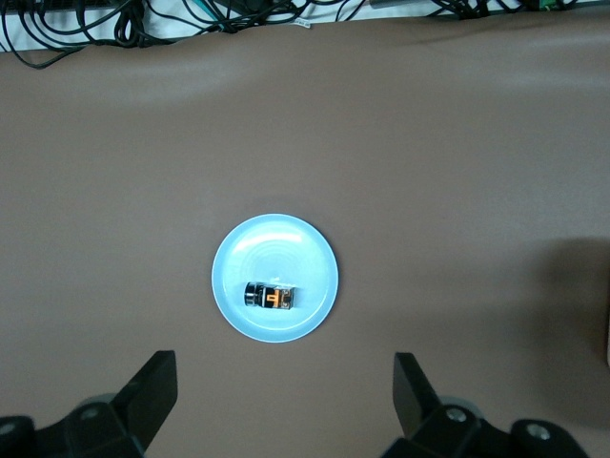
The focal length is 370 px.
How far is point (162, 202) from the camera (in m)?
0.579
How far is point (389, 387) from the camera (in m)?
0.528
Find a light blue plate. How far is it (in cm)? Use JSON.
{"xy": [272, 248], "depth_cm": 55.3}
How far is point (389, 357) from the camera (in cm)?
53.0
